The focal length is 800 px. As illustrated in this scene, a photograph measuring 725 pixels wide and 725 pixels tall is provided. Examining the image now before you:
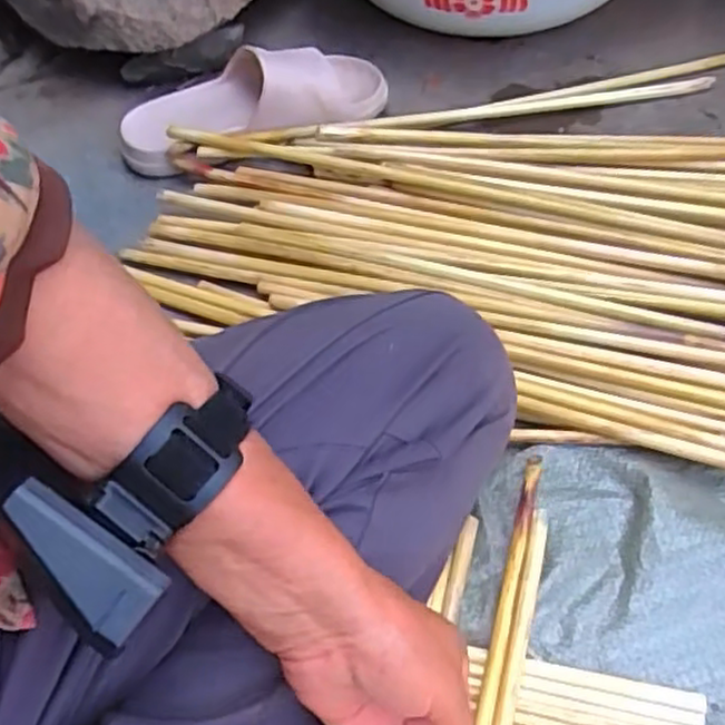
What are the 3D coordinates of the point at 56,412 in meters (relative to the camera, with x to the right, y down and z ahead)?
(-0.116, 0.018, 0.305)

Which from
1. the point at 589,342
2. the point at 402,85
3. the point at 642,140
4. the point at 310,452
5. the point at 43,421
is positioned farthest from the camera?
the point at 402,85

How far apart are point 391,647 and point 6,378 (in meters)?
0.184

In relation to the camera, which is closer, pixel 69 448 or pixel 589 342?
pixel 69 448

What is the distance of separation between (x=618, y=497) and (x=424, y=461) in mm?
178

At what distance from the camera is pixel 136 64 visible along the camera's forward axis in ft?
2.527

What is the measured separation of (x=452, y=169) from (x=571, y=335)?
0.601 ft

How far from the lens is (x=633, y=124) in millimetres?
724

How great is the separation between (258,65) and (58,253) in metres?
0.476

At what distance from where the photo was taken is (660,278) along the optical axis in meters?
0.578

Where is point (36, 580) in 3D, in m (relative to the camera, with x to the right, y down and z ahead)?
(-0.139, 0.092, 0.350)

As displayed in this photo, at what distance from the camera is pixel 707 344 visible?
0.543 meters

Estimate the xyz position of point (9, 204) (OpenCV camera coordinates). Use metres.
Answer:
(-0.116, -0.053, 0.261)

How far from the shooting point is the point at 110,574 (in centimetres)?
30.3

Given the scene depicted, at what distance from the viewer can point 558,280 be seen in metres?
0.590

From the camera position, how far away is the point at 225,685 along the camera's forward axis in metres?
0.375

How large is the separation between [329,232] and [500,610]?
0.324m

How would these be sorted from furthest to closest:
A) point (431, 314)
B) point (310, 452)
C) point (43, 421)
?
1. point (431, 314)
2. point (310, 452)
3. point (43, 421)

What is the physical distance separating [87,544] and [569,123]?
0.579 metres

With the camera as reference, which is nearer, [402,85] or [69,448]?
[69,448]

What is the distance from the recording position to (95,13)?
738 millimetres

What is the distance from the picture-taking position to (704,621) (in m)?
0.455

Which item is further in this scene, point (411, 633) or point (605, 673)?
point (605, 673)
